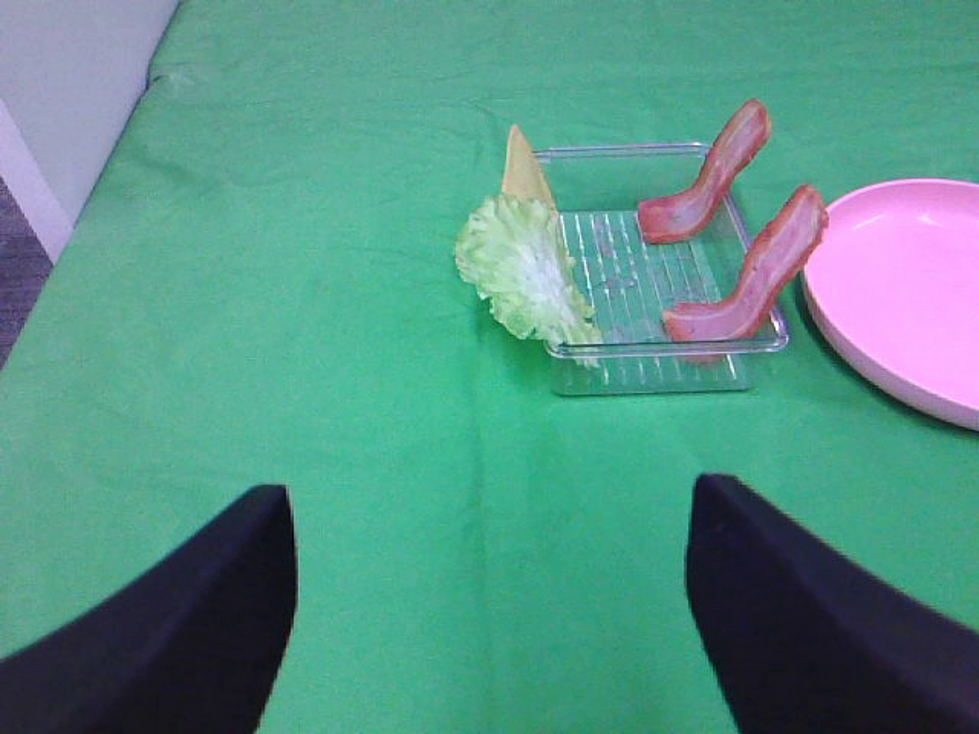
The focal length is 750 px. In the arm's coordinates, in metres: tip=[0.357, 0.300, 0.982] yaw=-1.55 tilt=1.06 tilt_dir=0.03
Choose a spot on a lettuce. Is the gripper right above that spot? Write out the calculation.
Lettuce: pixel (511, 251)
Where the gripper would land: below the picture
Offset right in the picture ~ 0.018 m
Offset up in the picture ~ 0.268 m
Picture right, in the arm's axes = (cos(yaw), sin(yaw)) = (cos(-1.55), sin(-1.55)) = (0.021, -1.000)
Picture up, in the arm's axes = (-sin(yaw), cos(yaw)) = (1.000, 0.021)
Move = offset right * picture right + offset up * picture up = 0.018 * (0.021, -1.000) + 0.268 * (1.000, 0.021) = (0.268, -0.012) m
Target = tip + move = (0.357, 0.300) + (0.268, -0.012) = (0.625, 0.288) m
Distance to move = sqrt(0.268**2 + (-0.012)**2) = 0.268 m
Lined up (within 0.02 m)? 0.268 >= 0.02, so no
